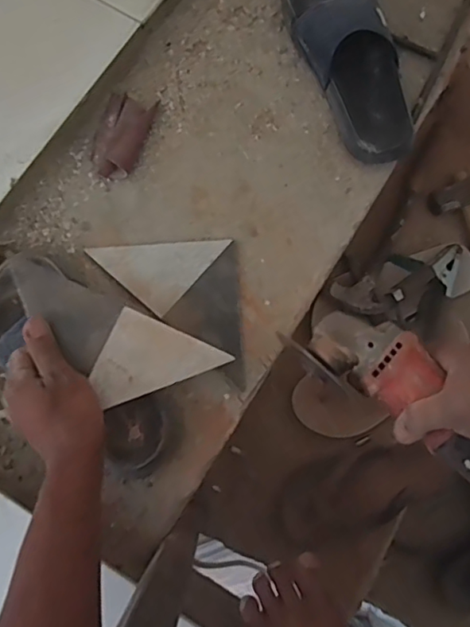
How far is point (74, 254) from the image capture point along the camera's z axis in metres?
0.64

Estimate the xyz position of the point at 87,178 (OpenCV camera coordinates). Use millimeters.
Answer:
(-176, -162, 647)

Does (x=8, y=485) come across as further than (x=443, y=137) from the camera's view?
No

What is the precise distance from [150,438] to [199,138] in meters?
0.35

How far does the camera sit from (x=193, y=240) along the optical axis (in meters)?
0.64

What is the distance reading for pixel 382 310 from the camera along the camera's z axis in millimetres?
786

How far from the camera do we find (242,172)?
647 mm

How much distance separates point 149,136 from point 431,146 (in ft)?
1.63

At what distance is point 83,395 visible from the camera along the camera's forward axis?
1.662ft

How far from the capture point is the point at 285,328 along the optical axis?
0.62 m

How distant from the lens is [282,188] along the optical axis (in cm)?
64.9

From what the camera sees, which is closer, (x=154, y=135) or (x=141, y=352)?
(x=141, y=352)

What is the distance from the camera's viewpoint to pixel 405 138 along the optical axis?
2.068 feet

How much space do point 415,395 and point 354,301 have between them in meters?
0.32

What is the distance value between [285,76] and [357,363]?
0.39 meters

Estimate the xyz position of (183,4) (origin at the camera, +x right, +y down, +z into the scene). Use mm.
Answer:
(-68, -403, 673)

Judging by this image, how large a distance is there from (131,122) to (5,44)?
174mm

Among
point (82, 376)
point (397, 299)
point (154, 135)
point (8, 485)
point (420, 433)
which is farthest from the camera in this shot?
point (397, 299)

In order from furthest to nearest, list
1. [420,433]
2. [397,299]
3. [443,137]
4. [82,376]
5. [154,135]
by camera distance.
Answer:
[443,137]
[397,299]
[154,135]
[82,376]
[420,433]

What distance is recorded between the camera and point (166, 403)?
1.961 feet

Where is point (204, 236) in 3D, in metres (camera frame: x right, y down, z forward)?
(-0.036, -0.092, 0.644)

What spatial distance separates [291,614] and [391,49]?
2.010 ft

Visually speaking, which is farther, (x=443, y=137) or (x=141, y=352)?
(x=443, y=137)
